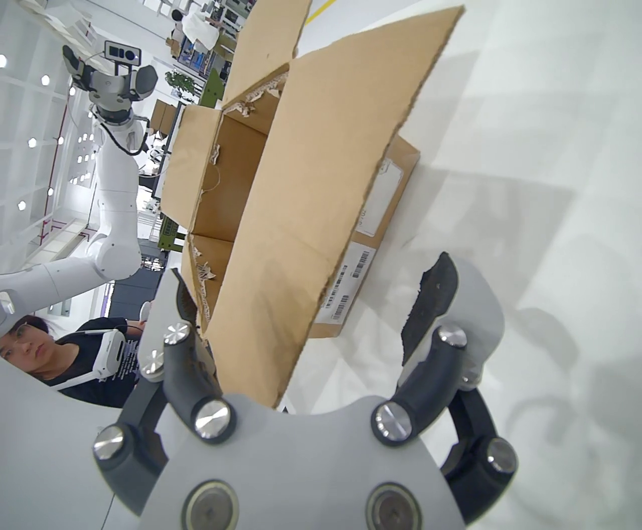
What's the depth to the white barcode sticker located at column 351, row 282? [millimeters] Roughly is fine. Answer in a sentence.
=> The white barcode sticker located at column 351, row 282 is at a depth of 273 mm.
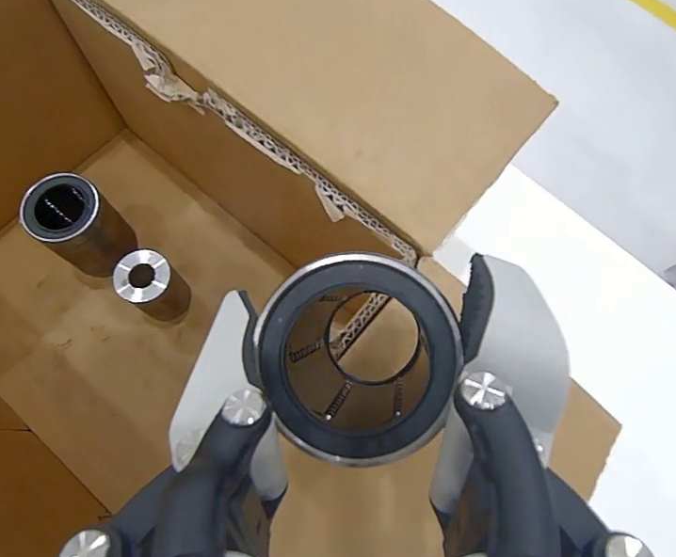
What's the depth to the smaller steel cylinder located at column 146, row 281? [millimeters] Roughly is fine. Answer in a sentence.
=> The smaller steel cylinder located at column 146, row 281 is at a depth of 327 mm.
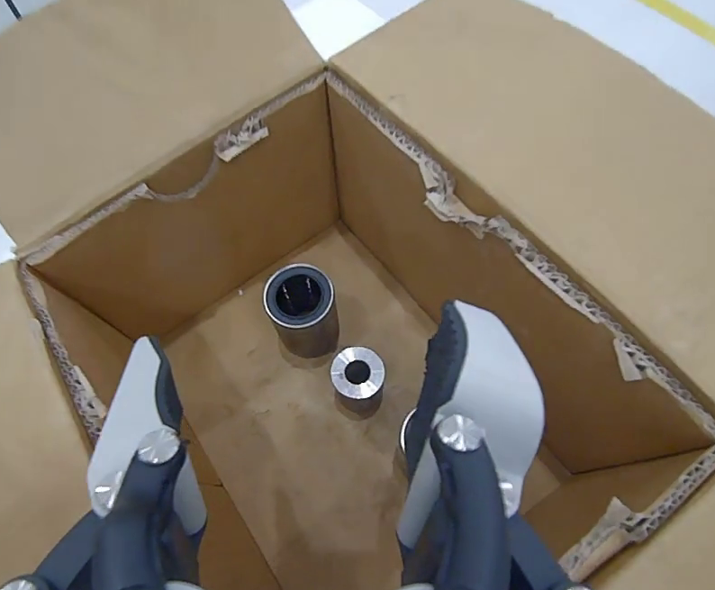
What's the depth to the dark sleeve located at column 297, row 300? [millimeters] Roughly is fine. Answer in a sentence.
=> The dark sleeve located at column 297, row 300 is at a depth of 333 mm.
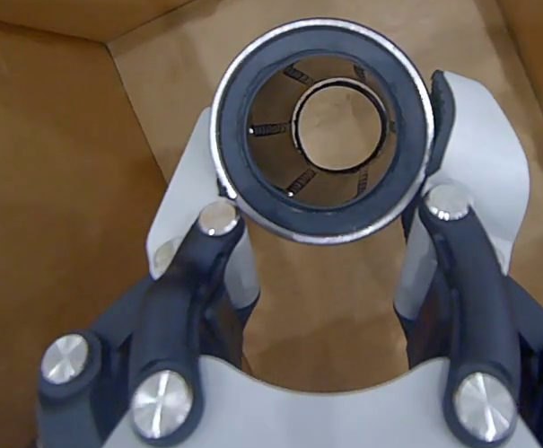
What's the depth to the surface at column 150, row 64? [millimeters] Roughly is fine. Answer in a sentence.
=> The surface at column 150, row 64 is at a depth of 247 mm.
